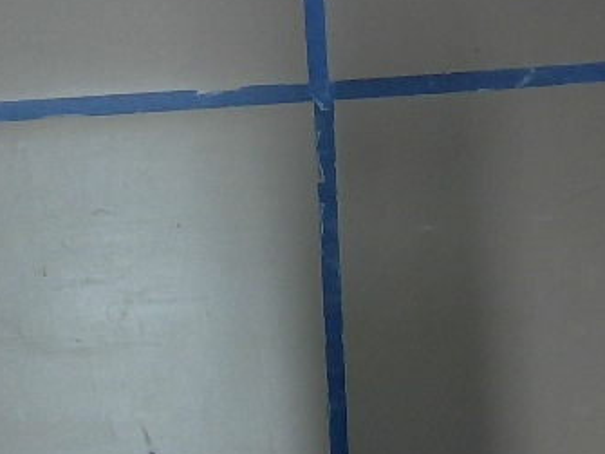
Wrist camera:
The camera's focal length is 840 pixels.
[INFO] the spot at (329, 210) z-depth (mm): 440
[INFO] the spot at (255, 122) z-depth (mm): 431
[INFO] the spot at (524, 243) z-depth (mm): 448
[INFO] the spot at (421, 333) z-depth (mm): 454
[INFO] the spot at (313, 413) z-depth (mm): 458
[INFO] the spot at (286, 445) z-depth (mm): 461
